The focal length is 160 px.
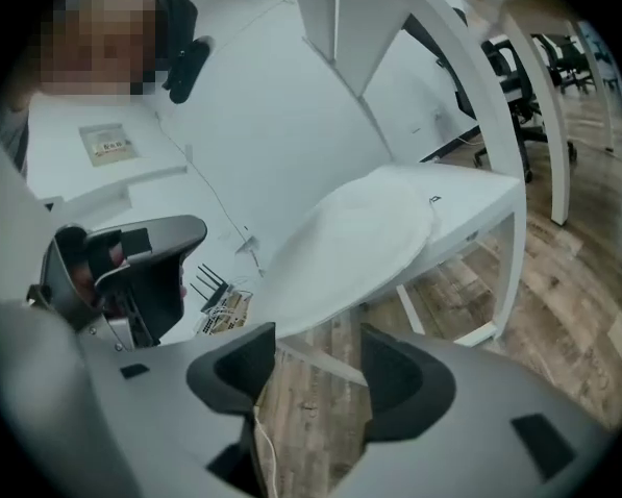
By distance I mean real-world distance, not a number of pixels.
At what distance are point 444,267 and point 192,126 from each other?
2.10 metres

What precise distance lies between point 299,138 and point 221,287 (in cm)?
121.1

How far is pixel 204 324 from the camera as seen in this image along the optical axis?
66.5cm

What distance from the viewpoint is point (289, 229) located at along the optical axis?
151.2 cm

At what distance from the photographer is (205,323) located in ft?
2.20

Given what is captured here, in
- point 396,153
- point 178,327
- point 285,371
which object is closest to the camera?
point 285,371

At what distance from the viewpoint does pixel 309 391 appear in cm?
45.1

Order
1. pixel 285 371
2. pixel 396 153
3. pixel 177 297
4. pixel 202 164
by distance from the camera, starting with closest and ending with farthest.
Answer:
pixel 177 297 < pixel 285 371 < pixel 396 153 < pixel 202 164

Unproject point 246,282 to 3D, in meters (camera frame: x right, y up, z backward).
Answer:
(-0.532, -0.277, -1.231)

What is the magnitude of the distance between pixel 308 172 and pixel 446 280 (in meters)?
1.19

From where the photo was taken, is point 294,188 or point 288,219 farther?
point 288,219

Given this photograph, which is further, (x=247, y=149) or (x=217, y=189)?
(x=217, y=189)

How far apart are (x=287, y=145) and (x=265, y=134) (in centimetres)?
20.6

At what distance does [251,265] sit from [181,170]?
3.641 ft

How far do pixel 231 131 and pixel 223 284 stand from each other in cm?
124.8

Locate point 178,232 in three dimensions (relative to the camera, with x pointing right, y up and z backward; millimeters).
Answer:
(-108, 13, -108)

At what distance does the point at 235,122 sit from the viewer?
1053mm

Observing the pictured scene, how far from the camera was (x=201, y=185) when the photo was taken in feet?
4.08

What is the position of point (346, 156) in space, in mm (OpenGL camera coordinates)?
(277, 738, -1134)

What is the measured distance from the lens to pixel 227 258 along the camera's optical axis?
1196 mm

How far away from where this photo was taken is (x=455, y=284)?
39.2 centimetres

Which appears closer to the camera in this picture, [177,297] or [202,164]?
[177,297]

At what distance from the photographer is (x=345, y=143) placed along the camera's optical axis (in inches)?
42.65
